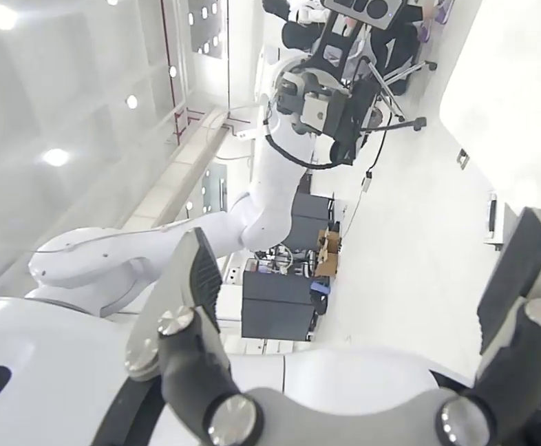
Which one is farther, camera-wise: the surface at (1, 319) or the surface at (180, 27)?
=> the surface at (180, 27)
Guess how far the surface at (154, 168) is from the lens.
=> 7.45 meters
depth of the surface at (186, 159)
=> 7.55 meters
